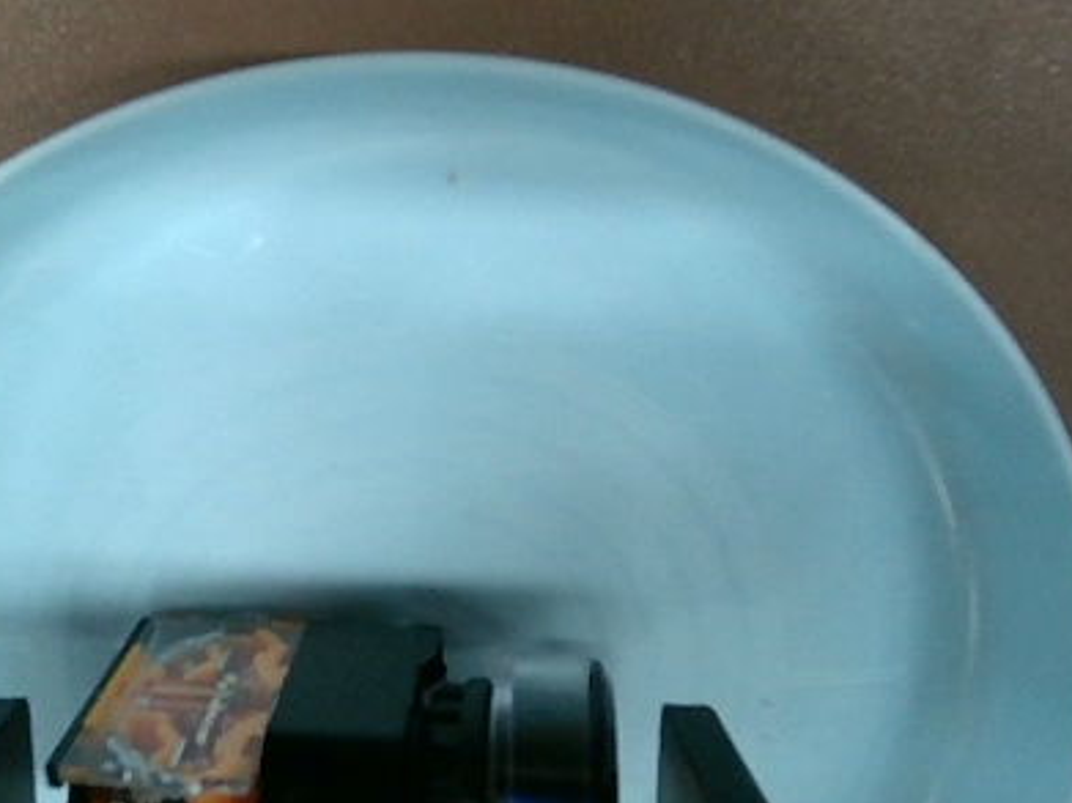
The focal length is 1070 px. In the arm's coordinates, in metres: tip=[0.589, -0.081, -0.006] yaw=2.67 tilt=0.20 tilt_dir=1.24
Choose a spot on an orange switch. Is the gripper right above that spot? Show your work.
Orange switch: pixel (322, 790)
Where the gripper would land: (345, 756)
Gap right in the picture ≈ -0.001 m
Gap up in the picture ≈ 0.023 m (as if seen from straight overhead; perspective puts the point's pixel below the landing spot)
Picture right, in the arm's axes = (cos(yaw), sin(yaw)) = (cos(2.67), sin(2.67)) = (-0.891, 0.454)
Picture up, in the arm's axes = (-sin(yaw), cos(yaw)) = (-0.454, -0.891)
Move = gap right × picture right + gap up × picture up = -0.001 × (-0.891, 0.454) + 0.023 × (-0.454, -0.891) = (-0.010, -0.021) m
New position = tip + move = (0.589, -0.081) + (-0.010, -0.021) = (0.579, -0.102) m
Length of the move = √((-0.010)² + (-0.021)²) = 0.023 m
Lined up (within 0.02 m)? 0.023 ≥ 0.02, so no
